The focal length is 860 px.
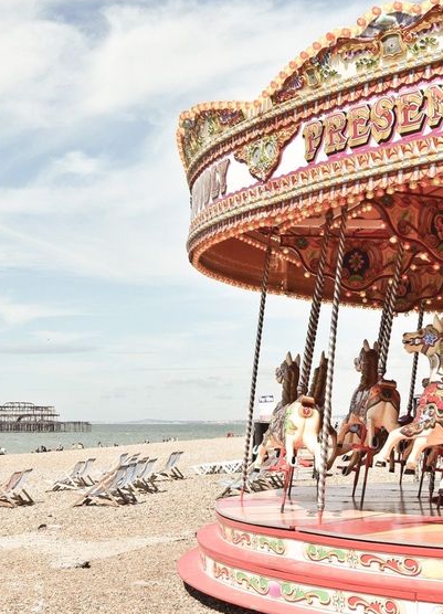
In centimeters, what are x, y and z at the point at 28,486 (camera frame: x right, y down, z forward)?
(-505, 469, 2261)

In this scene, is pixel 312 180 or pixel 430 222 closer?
pixel 312 180

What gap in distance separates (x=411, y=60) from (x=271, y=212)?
2.10 m

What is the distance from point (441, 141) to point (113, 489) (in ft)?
40.6

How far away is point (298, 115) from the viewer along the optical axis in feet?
27.5

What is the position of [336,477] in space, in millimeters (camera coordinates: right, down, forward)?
(2962, 4399, 22415)

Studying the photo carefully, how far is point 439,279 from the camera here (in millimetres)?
13910

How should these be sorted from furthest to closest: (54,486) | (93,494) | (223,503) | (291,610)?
(54,486) > (93,494) > (223,503) > (291,610)

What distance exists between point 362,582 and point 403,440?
182cm

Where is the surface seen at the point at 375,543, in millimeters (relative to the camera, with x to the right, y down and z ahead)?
(1282, 1978, 7277)

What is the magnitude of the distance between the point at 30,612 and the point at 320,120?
5.39 metres

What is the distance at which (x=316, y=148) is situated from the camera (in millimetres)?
8172

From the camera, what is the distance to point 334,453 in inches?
375

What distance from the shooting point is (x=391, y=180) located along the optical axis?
7.45m

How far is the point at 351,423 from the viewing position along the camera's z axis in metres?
9.89

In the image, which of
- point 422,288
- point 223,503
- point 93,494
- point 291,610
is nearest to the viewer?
point 291,610

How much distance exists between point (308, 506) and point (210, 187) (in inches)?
151

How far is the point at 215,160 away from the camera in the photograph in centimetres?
980

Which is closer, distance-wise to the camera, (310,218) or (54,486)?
(310,218)

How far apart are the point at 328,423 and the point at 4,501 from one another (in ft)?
37.5

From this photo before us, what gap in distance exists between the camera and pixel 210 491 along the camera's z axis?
1961cm

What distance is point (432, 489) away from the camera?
10.4 m

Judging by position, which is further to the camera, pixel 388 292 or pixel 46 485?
pixel 46 485
